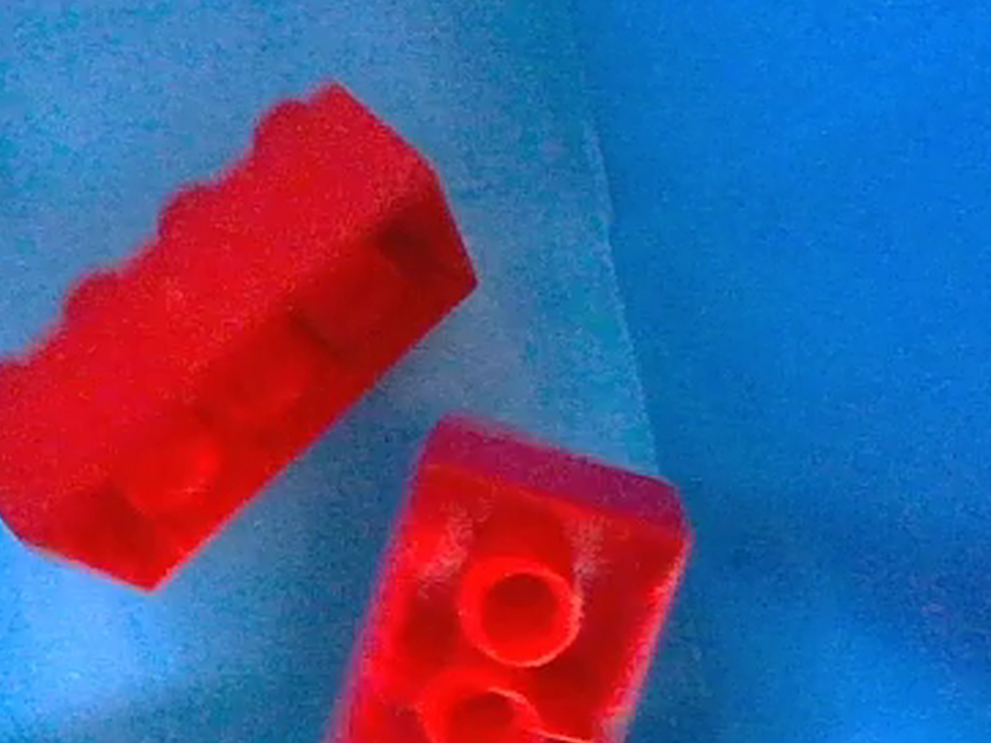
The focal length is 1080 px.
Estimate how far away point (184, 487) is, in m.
0.121
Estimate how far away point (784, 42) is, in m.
0.102
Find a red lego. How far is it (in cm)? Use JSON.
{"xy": [192, 367], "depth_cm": 11.5}
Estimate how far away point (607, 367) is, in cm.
16.3
